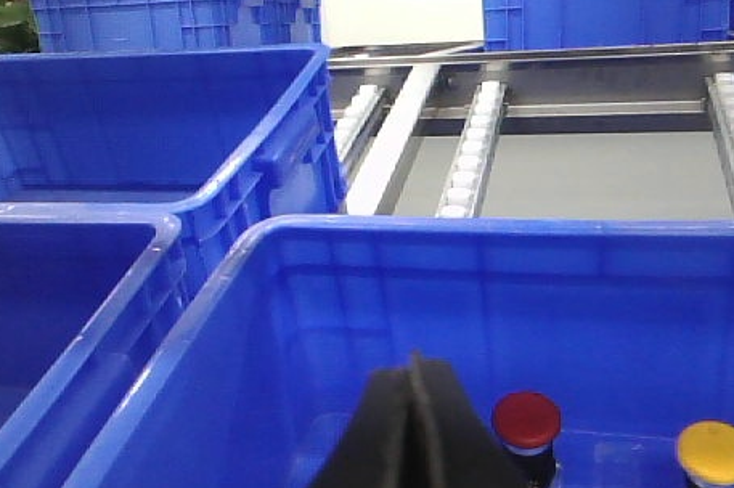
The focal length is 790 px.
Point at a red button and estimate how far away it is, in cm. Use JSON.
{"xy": [526, 418], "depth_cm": 44.5}
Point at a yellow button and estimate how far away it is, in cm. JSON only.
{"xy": [715, 450], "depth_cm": 41.0}
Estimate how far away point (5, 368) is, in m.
0.617
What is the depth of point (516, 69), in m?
1.119
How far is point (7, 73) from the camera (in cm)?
87.1
